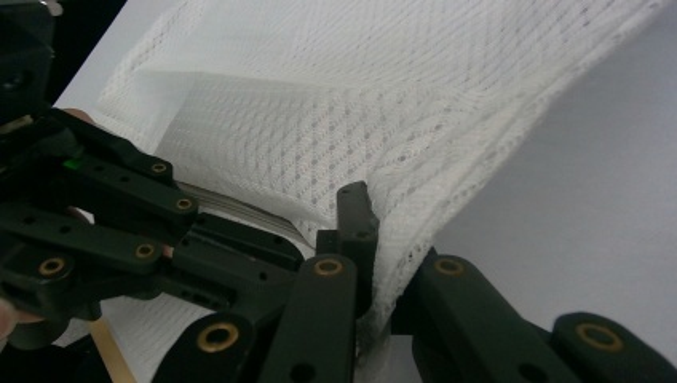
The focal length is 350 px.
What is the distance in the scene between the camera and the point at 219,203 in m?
0.200

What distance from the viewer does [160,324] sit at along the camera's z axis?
0.618 feet

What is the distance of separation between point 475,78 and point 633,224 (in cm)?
7.4

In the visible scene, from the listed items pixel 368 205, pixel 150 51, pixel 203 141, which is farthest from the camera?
pixel 150 51

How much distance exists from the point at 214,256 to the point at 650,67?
0.166 metres

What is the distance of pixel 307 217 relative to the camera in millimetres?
165

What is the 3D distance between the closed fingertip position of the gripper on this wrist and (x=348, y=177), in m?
0.040

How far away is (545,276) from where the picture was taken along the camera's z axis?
116 mm

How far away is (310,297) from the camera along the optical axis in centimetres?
6.2

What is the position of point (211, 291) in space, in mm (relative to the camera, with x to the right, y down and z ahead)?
(-41, 33, 113)

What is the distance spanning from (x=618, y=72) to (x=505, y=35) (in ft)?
0.143

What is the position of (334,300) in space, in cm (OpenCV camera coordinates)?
(-0.1, 1.9, 6.1)

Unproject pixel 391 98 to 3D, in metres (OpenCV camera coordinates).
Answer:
(0.024, -0.042, 0.157)

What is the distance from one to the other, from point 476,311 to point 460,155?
0.050 metres

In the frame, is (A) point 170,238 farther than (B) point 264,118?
No

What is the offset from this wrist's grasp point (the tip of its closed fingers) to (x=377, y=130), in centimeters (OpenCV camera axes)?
(0.8, -3.3, 3.8)

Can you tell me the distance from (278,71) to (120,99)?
179 mm

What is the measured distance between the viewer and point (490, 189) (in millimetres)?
136

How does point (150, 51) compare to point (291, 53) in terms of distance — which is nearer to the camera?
point (291, 53)

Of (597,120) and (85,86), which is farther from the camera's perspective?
(85,86)

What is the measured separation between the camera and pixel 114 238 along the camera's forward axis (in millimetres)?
107

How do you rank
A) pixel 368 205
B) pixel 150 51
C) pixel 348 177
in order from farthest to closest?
pixel 150 51 > pixel 348 177 > pixel 368 205

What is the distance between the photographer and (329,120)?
16.9 cm

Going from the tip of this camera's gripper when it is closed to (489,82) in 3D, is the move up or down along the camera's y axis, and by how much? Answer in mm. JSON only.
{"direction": "up", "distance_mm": 48}

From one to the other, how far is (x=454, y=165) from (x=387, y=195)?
2.0 centimetres

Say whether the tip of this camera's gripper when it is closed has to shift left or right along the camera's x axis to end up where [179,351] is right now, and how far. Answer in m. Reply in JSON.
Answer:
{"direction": "left", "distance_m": 0.032}

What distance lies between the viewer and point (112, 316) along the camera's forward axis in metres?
0.211
